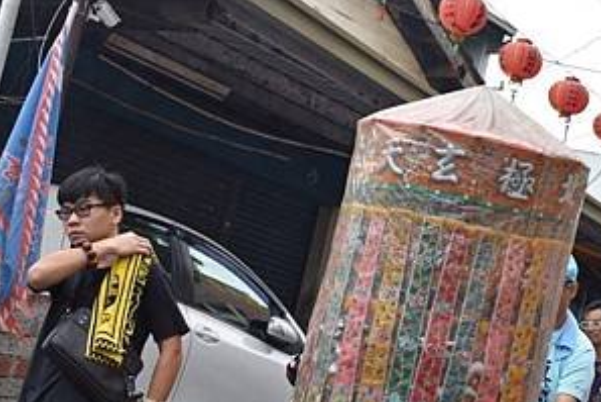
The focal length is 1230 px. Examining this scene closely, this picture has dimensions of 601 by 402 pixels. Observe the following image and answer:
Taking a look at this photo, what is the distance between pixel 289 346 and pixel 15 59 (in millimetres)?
3303

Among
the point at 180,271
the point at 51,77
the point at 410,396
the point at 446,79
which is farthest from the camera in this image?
the point at 446,79

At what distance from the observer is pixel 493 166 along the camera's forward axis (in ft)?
13.1

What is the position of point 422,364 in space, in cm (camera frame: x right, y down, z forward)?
(39, 52, 392)

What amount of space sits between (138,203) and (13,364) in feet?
14.7

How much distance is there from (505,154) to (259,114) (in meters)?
8.13

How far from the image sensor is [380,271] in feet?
13.1

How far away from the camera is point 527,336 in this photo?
3.99m

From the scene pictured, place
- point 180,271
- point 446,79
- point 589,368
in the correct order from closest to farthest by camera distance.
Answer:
point 589,368
point 180,271
point 446,79

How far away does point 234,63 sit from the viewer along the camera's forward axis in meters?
11.1

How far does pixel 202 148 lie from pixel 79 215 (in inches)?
279

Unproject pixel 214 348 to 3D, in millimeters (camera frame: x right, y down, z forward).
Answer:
(-558, 962, 8106)

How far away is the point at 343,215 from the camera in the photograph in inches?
166

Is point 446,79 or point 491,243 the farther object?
point 446,79

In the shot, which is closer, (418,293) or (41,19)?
(418,293)

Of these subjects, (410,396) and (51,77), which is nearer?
(410,396)

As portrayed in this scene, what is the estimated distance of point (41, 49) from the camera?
29.0ft

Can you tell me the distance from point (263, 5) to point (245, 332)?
2.16m

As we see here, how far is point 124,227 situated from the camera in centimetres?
794

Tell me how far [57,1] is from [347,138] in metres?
4.19

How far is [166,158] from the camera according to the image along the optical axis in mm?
11376

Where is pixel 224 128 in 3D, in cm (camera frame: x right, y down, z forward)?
(-70, -67, 1171)

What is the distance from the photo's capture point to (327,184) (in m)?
13.1
